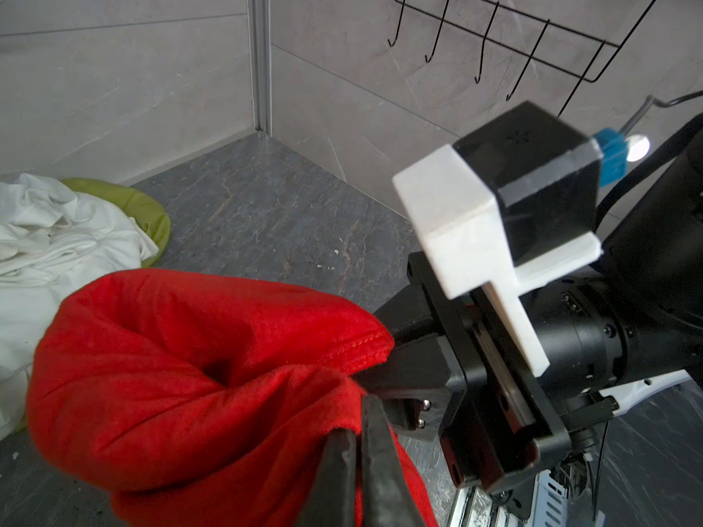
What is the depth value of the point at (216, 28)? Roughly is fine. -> Around 59 centimeters.
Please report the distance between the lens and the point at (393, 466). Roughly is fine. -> About 7 centimeters.
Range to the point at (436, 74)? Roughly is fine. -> Around 52 centimeters.
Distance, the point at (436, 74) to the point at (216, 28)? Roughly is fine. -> I'd say 45 centimeters.
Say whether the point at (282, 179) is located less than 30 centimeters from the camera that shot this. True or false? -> false
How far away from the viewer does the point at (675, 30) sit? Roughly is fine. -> 34 centimeters.
